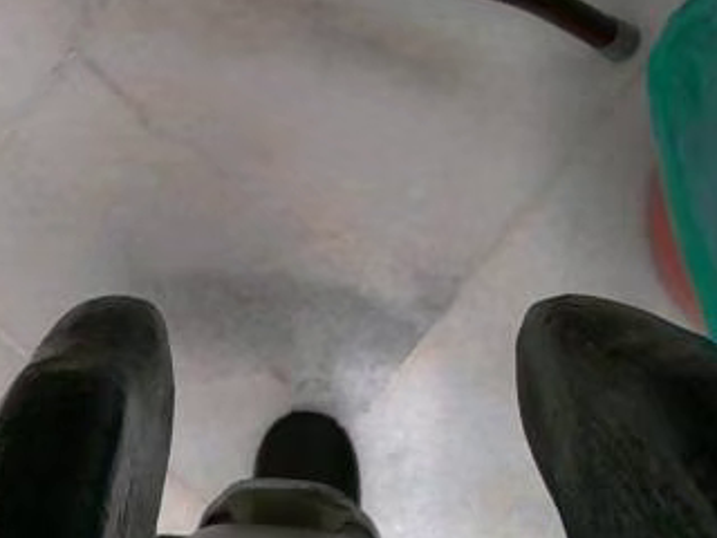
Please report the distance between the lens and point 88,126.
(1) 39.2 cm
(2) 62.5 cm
(2)
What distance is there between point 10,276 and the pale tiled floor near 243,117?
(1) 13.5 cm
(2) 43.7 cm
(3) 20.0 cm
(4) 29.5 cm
(3)
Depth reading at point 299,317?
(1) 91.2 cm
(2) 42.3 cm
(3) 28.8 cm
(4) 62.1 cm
(4)
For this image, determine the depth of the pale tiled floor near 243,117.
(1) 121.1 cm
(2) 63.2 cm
(2)
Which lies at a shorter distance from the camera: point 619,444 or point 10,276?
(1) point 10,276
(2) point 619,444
(2)
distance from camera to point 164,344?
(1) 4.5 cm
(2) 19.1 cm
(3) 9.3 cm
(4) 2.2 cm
(3)
